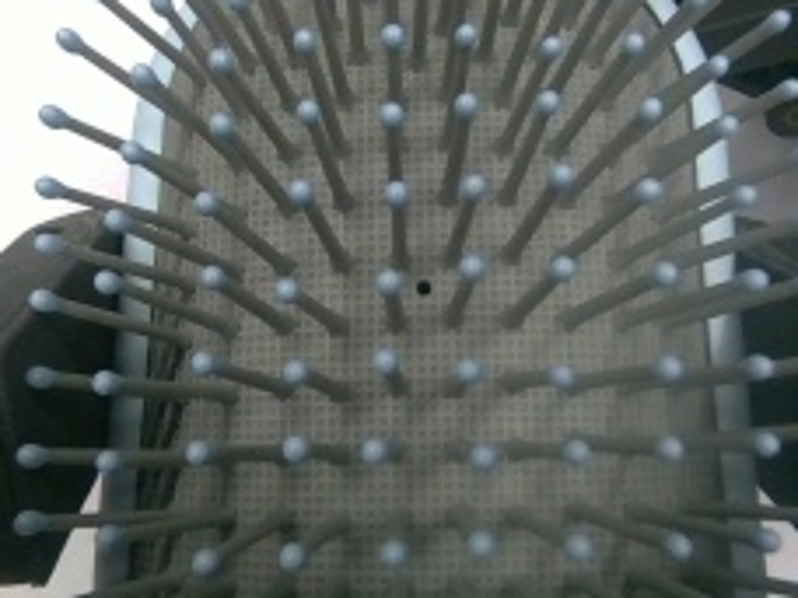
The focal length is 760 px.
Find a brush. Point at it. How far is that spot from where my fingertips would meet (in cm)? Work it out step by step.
Where the fingertips would meet: at (409, 275), depth ≈ 10.8 cm
Brush: at (428, 522), depth ≈ 7.8 cm
Forward = object depth − fingertip depth = 7.8 − 10.8 = -3.0 cm
Right of the fingertips ≈ 0.1 cm
Down from the fingertips ≈ 2.7 cm
Distance = √(forward² + right² + down²) = √((-3.0)² + 0.1² + 2.7²) = 4.0 cm
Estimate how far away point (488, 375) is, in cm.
8.1
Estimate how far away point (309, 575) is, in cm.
7.7
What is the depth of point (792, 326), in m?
0.08
